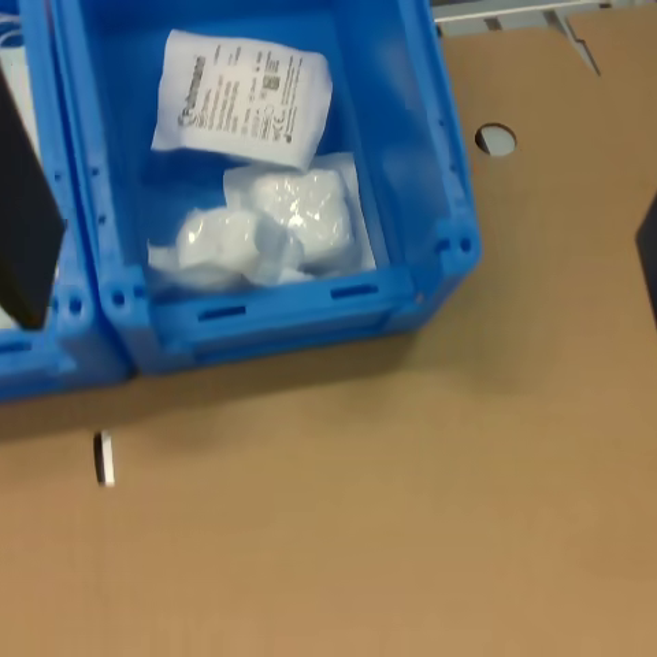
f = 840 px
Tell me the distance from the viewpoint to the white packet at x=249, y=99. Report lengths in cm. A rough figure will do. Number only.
42
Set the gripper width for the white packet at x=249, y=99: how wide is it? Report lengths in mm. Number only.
85
